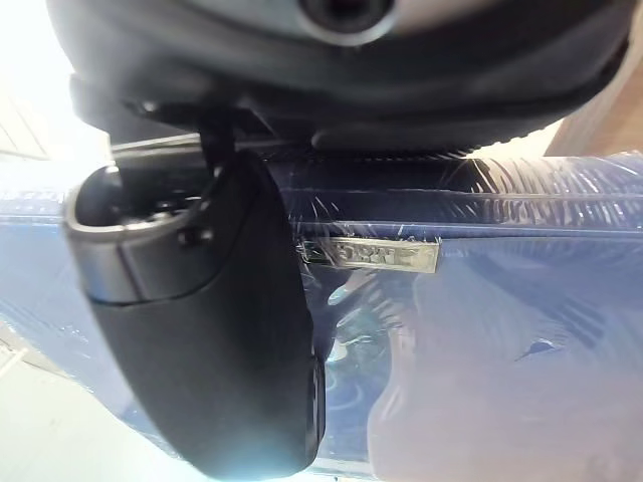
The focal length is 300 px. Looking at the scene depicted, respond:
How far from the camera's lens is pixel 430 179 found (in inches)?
3.45

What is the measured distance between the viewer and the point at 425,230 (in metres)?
0.081

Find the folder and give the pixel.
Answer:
(481, 330)

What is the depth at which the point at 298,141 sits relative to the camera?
0.220 feet

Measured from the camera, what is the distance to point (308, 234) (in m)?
0.085

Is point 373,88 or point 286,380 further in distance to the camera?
point 286,380

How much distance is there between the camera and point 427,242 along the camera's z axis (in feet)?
0.273

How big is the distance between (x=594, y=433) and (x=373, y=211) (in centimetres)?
14.0

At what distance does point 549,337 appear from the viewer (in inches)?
3.46

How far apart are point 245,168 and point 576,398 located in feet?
0.443

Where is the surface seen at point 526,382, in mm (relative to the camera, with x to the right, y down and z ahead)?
(68, 47, 103)

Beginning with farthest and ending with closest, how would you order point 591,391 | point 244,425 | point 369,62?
point 591,391
point 244,425
point 369,62

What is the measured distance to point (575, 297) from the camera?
78 mm

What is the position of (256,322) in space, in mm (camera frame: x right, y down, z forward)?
(-14, 15, 58)

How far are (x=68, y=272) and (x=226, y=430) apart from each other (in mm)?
87

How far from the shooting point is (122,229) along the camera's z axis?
44mm

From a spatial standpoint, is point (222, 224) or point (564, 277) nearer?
point (222, 224)

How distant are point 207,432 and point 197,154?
0.059 meters
